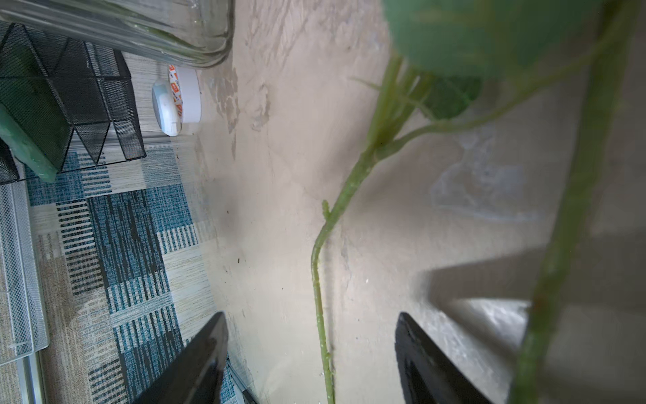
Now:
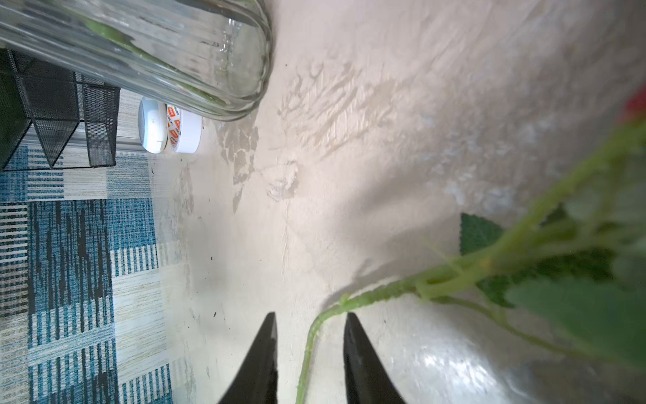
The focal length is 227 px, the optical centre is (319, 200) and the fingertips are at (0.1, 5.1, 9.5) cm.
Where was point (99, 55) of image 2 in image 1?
[97, 15]
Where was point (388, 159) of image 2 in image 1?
[325, 38]
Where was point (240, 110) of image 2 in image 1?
[216, 51]
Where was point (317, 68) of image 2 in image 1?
out of view
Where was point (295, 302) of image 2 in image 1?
[286, 216]
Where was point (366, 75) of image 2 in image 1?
out of view
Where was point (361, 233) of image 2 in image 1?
[318, 124]
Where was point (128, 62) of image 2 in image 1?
[121, 18]
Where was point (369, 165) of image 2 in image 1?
[314, 53]
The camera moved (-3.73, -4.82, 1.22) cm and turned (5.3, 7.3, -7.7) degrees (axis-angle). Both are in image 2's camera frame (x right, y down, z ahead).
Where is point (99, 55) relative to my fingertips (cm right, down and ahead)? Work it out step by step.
Same point in image 1: (97, 15)
Lens distortion: small
Without the rotation = (97, 15) rotated by (-5.3, -7.3, 7.7) degrees = (83, -4)
Disparity in y = -4 - 55 = -59 px
Pixels from centre = -4 - 200 = -204 px
Depth = (focal length * move down - pixels from centre * move ahead) / disparity = (227 * (-4.82) - (-204) * 1.22) / (-59) = (-1094.14 - (-248.88)) / (-59) = -845.26 / (-59) = 14.3 cm
Right of the camera ≈ -13.9 cm
Down from the camera ≈ -8.5 cm
From the fingertips = (right, down, depth) - fingertips = (-13.9, -8.5, 14.3) - (0.1, 5.1, 9.5) = (-14.0, -13.6, 4.8) cm
If I closed now, would that point be between the fingertips? no
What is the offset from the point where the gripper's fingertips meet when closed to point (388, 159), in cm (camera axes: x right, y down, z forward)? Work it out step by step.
Same point in image 1: (325, 38)
Lens distortion: small, but non-square pixels can throw off triangulation
Depth by eye ≈ 11.3 cm
Right of the camera ≈ 3.5 cm
Down from the camera ≈ -1.9 cm
From the fingertips = (right, down, depth) - fingertips = (3.5, -1.9, 11.3) - (0.1, 5.1, 9.5) = (3.4, -7.0, 1.8) cm
If I closed now, would that point be between the fingertips? no
